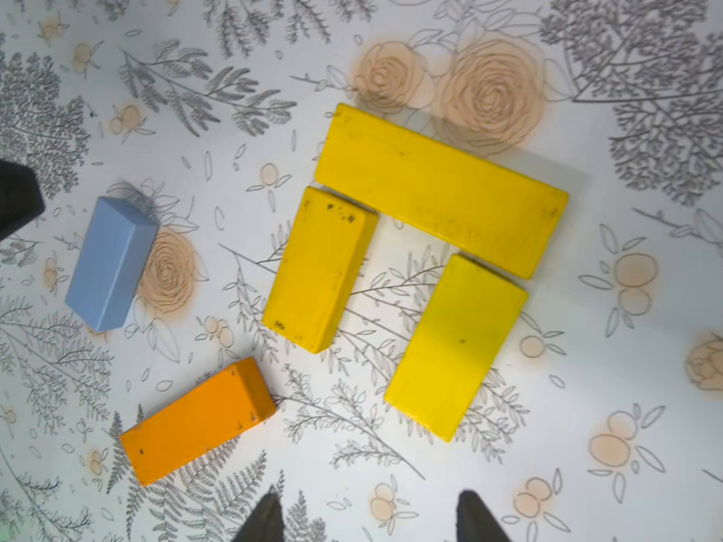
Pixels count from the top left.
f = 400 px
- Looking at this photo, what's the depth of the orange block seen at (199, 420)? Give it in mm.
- 188 millimeters
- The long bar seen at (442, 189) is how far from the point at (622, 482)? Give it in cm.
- 11.7 centimeters
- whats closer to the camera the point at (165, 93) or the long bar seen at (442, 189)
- the long bar seen at (442, 189)
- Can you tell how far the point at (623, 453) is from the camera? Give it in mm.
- 140 millimeters
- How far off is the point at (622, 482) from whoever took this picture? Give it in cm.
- 14.1 centimeters
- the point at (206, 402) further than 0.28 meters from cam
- no
